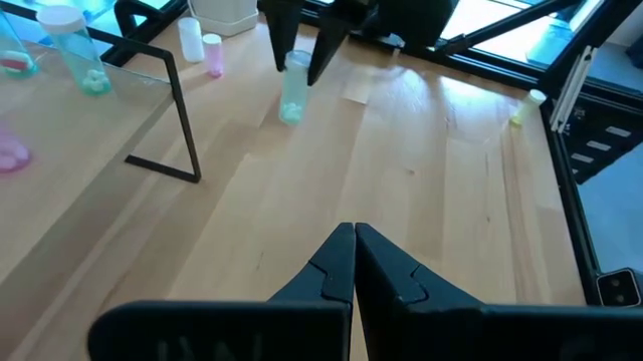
Between point (34, 19) and point (454, 269), which is further from where the shot was taken? point (454, 269)
Can you estimate how far point (525, 183) is from point (307, 112)? Roughly is fine. 0.36 m
Need to know if point (525, 183) is further from the camera than point (51, 81). Write 1 for yes and 0 for no. 1
At what distance from the camera does point (166, 224) appear? Roughly is fine. 0.37 m
Along the viewing direction, how far away is point (307, 112)? Roughly is fine. 0.52 m
Taking depth into account, what's the distance between point (34, 19) and point (51, 81)? Roughly is fine. 0.05 m
Give the depth of point (160, 343) relative to the camera. Roughly is fine. 0.04 m
